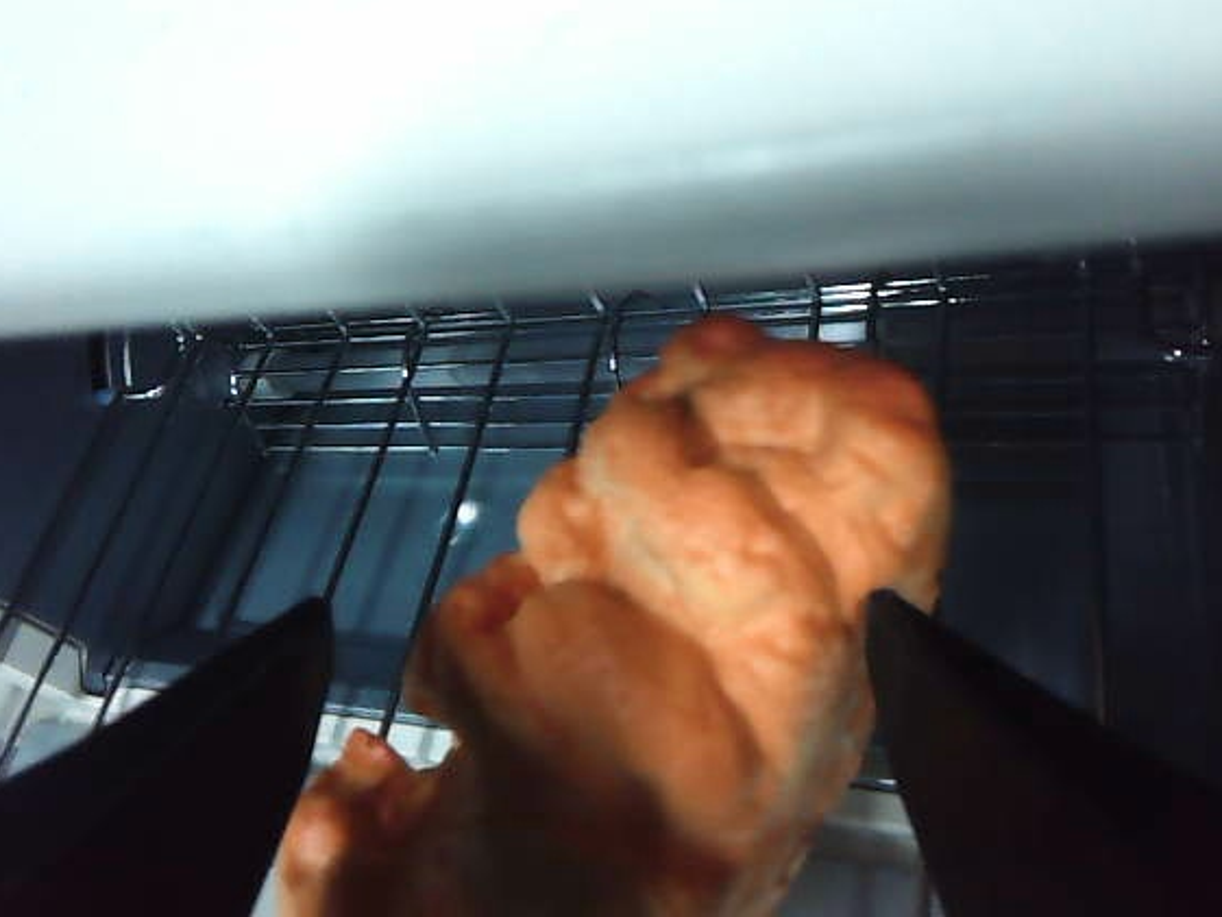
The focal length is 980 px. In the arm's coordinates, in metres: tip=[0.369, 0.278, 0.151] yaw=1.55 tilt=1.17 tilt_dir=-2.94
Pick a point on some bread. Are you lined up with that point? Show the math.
Bread: pixel (732, 569)
Spot straight below the gripper: (604, 627)
Gap right in the image ≈ 0.020 m
Gap up in the image ≈ -0.002 m
Image right, in the arm's axes = (cos(yaw), sin(yaw)) = (cos(1.55), sin(1.55)) = (0.021, 1.000)
Image up, in the arm's axes = (-sin(yaw), cos(yaw)) = (-1.000, 0.021)
Move = gap right × image right + gap up × image up = 0.020 × (0.021, 1.000) + (-0.002) × (-1.000, 0.021) = (0.002, 0.020) m
Goal = tip + move = (0.369, 0.278) + (0.002, 0.020) = (0.371, 0.298) m
Distance to move = √(0.002² + 0.020²) = 0.02010 m
Lined up (within 0.02 m)? 0.02010 ≥ 0.02, so no
